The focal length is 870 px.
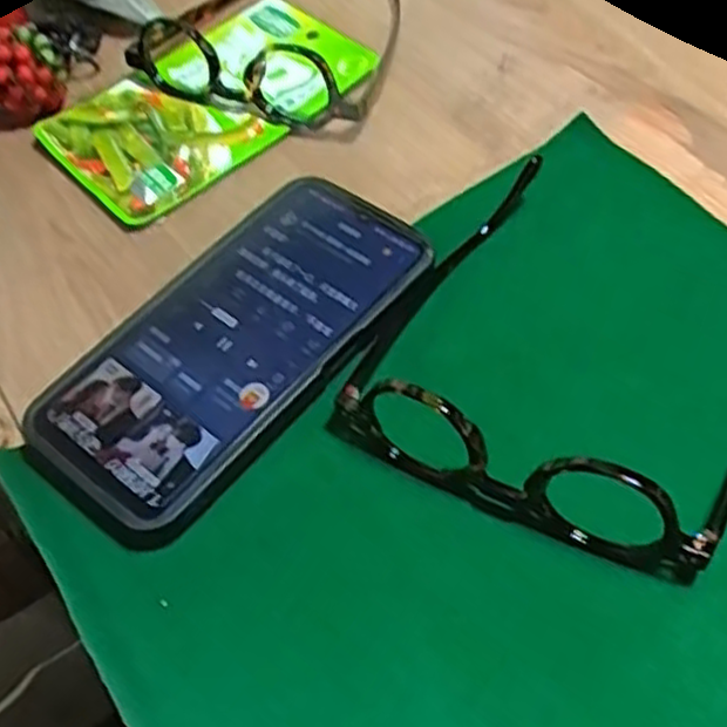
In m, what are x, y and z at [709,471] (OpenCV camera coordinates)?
(0.122, 0.038, 0.304)

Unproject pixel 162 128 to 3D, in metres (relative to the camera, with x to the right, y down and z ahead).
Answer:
(-0.103, -0.120, 0.450)

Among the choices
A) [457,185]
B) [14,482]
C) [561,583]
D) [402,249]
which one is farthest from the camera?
[457,185]

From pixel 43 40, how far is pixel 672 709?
0.434 metres

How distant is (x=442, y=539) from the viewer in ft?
0.995

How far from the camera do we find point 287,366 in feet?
1.103

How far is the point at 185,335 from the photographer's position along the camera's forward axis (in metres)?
0.346

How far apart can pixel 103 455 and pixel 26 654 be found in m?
0.613

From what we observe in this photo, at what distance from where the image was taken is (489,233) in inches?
14.67

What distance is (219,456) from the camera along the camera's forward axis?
315mm

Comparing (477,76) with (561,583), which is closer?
(561,583)

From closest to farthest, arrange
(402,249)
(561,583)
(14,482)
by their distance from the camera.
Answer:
(561,583), (14,482), (402,249)

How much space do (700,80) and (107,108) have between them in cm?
30.6

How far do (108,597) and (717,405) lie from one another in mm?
228

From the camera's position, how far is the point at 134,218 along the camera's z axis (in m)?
0.413

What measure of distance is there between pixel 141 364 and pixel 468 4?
0.937ft

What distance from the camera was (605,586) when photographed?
0.285m

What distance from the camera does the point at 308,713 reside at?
27.5 centimetres

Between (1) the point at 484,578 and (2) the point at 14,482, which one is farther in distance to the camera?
(2) the point at 14,482

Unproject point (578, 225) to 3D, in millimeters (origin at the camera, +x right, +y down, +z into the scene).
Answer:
(93, -60, 377)

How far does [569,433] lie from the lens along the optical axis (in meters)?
0.317

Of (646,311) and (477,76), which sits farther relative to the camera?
(477,76)

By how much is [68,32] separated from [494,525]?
369mm
